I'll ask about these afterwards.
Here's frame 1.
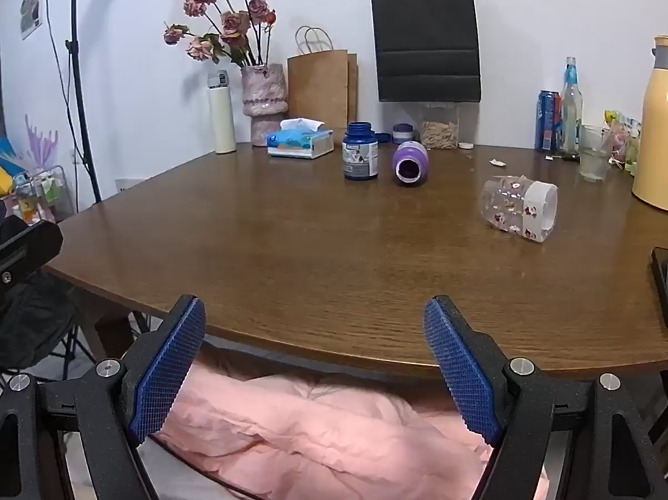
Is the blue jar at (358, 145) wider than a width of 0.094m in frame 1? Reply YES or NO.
NO.
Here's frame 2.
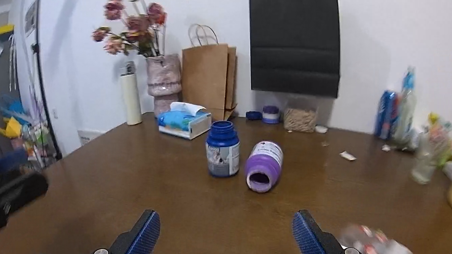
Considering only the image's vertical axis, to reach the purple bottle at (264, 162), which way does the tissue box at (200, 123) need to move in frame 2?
down
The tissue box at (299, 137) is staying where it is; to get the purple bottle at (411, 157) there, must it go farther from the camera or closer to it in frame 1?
farther
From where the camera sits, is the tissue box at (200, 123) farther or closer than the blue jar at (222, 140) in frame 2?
farther
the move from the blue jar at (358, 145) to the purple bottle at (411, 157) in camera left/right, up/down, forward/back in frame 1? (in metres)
0.079 right, 0.025 down and 0.043 back
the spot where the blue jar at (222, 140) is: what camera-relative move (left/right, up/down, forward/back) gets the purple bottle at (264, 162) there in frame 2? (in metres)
0.066 left, 0.038 up and 0.037 forward
